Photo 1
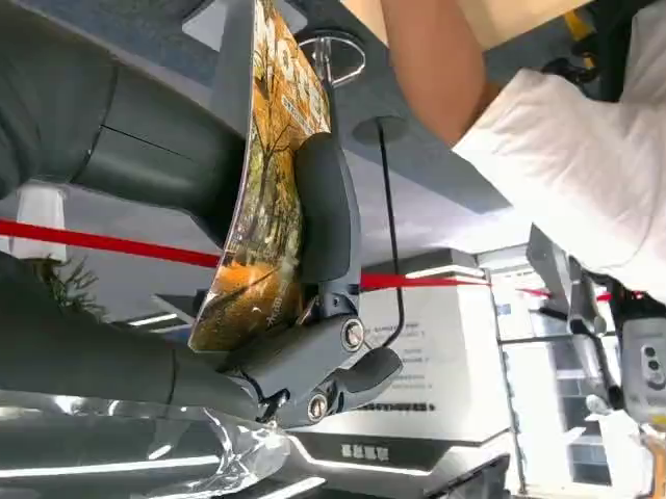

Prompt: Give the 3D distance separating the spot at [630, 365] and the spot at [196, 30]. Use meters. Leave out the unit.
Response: 1.82

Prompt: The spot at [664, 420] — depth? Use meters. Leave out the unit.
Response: 1.44

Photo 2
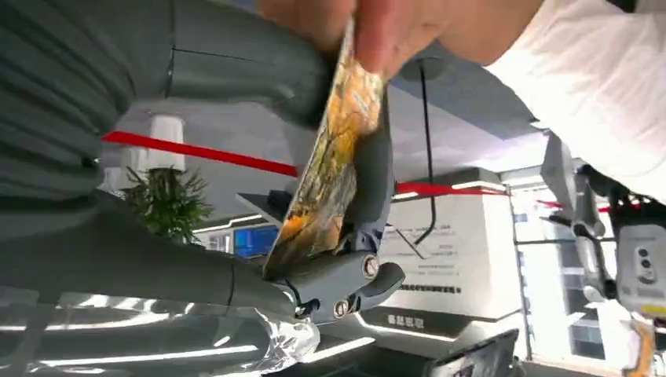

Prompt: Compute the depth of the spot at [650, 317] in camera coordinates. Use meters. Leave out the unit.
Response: 1.25

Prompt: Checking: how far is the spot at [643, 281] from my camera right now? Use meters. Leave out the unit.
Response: 1.28

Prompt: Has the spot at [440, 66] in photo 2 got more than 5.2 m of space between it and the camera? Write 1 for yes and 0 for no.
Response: 0

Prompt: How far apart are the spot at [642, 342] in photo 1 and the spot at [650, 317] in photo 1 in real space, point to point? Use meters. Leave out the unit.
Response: 0.09

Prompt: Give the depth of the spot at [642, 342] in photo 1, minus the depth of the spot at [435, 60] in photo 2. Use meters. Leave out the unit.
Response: -0.59

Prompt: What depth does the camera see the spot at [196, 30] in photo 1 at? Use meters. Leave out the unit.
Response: 1.45

